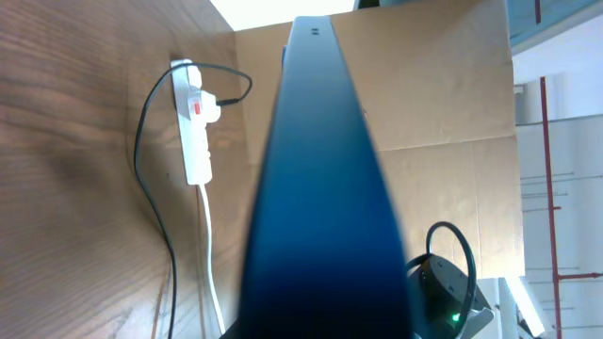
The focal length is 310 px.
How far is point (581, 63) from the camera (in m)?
2.230
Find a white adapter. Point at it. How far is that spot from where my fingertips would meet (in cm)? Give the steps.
Where the fingertips would meet: at (300, 277), depth ≈ 9.5 cm
White adapter: at (198, 111), depth ≈ 48.8 cm
Forward = object depth - fingertip depth = 48.8 - 9.5 = 39.3 cm
Right of the fingertips ≈ -16.7 cm
Down from the fingertips ≈ -12.6 cm
Distance = √(forward² + right² + down²) = √(39.3² + (-16.7)² + (-12.6)²) = 44.5 cm
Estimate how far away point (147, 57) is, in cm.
43.7
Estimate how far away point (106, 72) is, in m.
0.347
